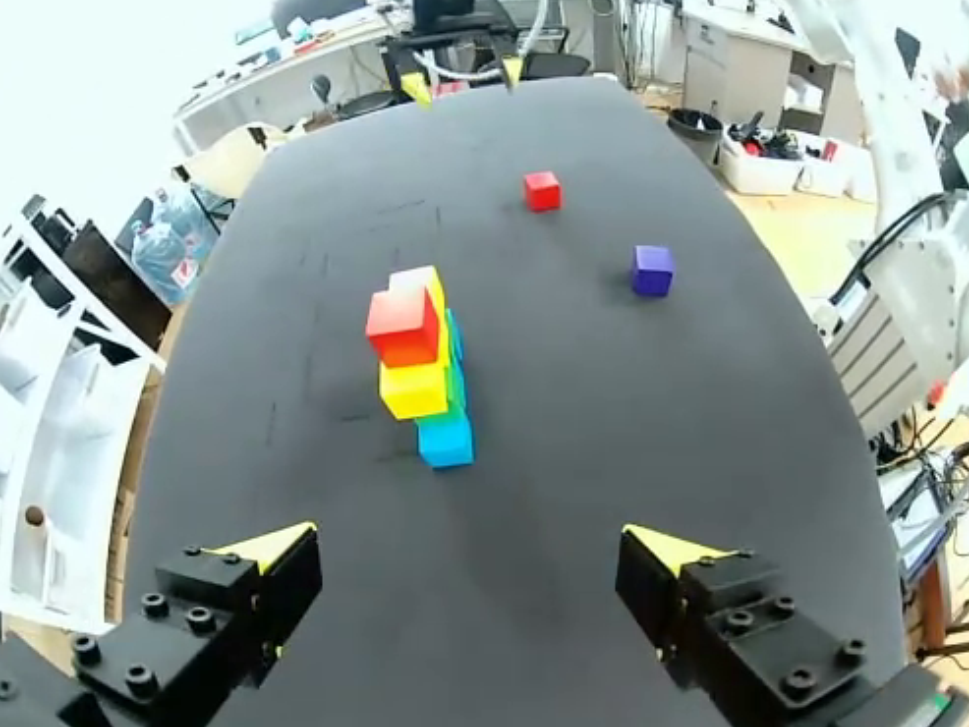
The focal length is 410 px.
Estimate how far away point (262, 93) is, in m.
2.38
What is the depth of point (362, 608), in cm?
24.2
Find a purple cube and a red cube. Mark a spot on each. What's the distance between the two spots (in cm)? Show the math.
Purple cube: at (651, 262), depth ≈ 30.6 cm
Red cube: at (401, 327), depth ≈ 20.0 cm
Gap in the image plane ≈ 19.6 cm
Depth gap = 30.6 − 20.0 = 10.6 cm
Distance = √(gap in the image plane² + depth gap²) = √(19.6² + 10.6²) = 22.3 cm
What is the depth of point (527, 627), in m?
0.22
